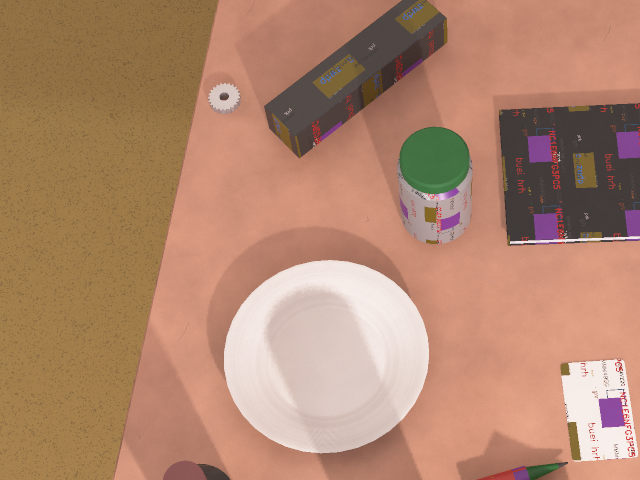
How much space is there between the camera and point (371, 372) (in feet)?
3.83

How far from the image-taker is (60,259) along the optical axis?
2093 mm

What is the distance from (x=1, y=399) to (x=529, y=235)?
41.68 inches

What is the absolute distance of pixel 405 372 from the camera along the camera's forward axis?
115.3cm

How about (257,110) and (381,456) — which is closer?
(381,456)

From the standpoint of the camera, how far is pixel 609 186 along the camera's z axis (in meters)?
1.22

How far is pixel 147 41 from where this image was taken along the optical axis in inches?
88.86

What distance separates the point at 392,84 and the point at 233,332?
0.29 meters

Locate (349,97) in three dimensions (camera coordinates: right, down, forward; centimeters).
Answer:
(2.7, -13.1, 125.1)

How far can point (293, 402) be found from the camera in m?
1.16

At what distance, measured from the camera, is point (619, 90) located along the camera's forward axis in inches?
50.00

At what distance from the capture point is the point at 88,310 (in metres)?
2.05

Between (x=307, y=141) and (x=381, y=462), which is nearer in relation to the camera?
(x=381, y=462)

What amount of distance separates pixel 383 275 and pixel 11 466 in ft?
3.16

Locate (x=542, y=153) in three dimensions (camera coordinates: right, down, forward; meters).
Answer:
(0.202, -0.079, 1.237)

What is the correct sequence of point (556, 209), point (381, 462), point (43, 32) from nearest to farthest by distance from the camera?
point (381, 462), point (556, 209), point (43, 32)

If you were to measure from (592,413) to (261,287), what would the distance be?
0.991 feet
